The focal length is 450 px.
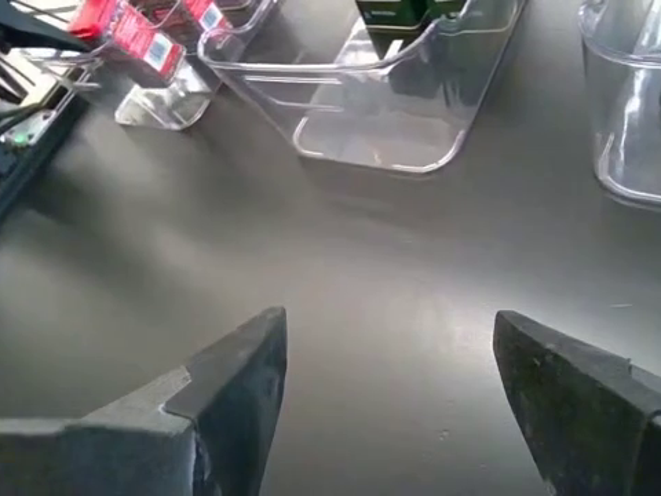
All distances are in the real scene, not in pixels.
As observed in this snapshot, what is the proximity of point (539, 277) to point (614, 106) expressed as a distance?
0.313ft

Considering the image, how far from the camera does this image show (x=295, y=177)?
0.37 m

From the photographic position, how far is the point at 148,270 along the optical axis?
39.0 cm

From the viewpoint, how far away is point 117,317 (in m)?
0.38

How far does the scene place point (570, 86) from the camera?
0.29 meters

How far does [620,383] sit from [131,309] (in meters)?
0.38

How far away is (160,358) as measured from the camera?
33.6 centimetres

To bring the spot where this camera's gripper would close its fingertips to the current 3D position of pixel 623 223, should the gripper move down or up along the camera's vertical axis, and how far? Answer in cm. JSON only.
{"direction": "up", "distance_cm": 3.3}

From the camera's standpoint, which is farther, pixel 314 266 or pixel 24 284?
pixel 24 284

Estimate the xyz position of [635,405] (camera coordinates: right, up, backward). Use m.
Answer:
(0.042, -0.022, -0.058)

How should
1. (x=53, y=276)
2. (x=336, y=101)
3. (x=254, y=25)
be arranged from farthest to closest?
(x=254, y=25) → (x=53, y=276) → (x=336, y=101)

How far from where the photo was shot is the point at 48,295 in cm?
43.4

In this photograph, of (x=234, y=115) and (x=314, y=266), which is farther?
(x=234, y=115)

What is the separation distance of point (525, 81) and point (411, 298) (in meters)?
0.18

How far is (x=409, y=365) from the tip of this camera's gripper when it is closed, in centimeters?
15.5

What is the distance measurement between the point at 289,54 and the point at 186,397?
0.45 m

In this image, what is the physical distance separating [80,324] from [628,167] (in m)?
0.43

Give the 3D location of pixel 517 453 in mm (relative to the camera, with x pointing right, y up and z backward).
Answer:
(90, -100, -210)

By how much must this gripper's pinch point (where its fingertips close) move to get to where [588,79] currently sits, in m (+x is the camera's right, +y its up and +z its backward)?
(0.099, 0.094, -0.084)

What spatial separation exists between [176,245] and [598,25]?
1.097 ft

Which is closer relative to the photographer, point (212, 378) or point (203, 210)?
point (212, 378)

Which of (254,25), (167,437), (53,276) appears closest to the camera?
(167,437)

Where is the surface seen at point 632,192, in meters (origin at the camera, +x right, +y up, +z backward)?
(0.171, 0.032, -0.243)

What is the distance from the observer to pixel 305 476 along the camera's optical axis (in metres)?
0.25

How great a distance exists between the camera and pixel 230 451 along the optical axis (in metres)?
0.07

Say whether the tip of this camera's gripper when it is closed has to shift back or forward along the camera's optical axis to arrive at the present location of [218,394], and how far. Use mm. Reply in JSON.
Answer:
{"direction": "back", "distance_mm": 42}

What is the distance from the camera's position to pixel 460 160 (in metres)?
0.30
